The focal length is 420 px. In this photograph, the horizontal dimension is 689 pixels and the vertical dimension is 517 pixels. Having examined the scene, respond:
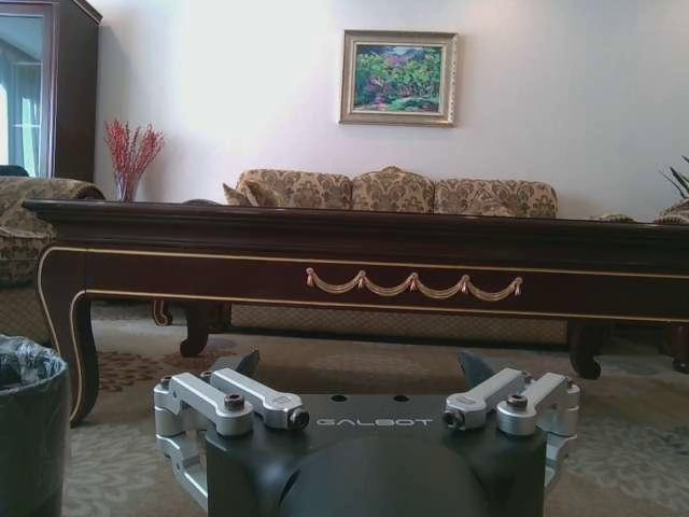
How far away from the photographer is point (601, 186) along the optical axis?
287.9 cm

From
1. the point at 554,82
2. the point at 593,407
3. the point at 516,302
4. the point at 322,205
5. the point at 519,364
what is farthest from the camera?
the point at 554,82

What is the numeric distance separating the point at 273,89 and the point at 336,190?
0.952 m

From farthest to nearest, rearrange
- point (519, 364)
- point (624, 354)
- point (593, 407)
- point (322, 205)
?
1. point (322, 205)
2. point (624, 354)
3. point (519, 364)
4. point (593, 407)

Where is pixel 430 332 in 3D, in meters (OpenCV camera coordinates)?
(0.439, 0.340, 2.035)

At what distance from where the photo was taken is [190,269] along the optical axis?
3.010 ft

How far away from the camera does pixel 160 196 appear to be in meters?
2.987

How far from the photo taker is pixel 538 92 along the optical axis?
2910 mm

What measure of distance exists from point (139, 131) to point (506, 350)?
281.8 centimetres

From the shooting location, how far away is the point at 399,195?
268.0 centimetres

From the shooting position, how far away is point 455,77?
2.932 m

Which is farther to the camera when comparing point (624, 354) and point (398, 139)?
point (398, 139)

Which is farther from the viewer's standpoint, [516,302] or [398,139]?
[398,139]

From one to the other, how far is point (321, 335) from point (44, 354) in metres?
1.565

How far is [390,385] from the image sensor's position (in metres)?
1.390

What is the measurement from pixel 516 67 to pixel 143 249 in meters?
2.920

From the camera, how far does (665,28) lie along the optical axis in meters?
2.863

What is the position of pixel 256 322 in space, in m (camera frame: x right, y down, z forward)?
(-0.408, 0.302, 2.098)

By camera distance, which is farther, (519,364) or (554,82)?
(554,82)

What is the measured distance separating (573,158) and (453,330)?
1.726 meters

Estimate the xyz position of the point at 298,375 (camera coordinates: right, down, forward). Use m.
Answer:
(-0.137, 0.389, 1.445)

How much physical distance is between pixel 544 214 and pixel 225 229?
2267 mm

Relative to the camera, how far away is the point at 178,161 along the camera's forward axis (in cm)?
304.7
